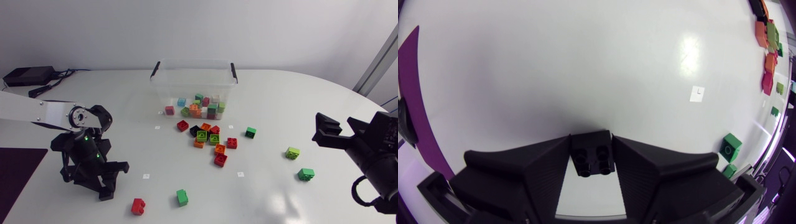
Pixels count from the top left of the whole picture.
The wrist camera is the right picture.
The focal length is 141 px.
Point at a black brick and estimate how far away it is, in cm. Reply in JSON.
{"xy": [594, 156], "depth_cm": 10.0}
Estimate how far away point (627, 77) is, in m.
0.100
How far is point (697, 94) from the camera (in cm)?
10.6
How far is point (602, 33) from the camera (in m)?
0.088
